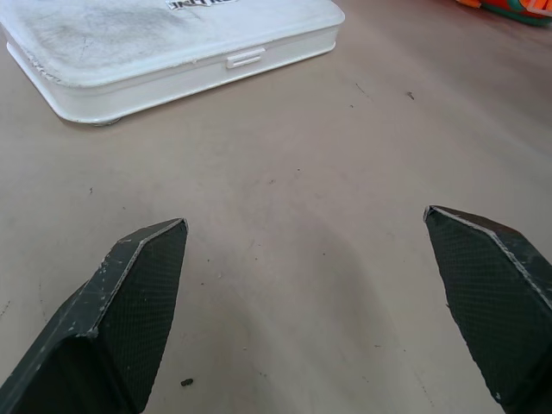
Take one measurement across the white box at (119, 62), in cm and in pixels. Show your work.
Physical span ~ 15.6 cm
Edges: (16, 62), (295, 62)
Span in pixels = 295 - 16 = 279 px
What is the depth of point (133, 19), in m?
0.168
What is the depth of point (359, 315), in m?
0.129
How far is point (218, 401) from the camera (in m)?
0.102
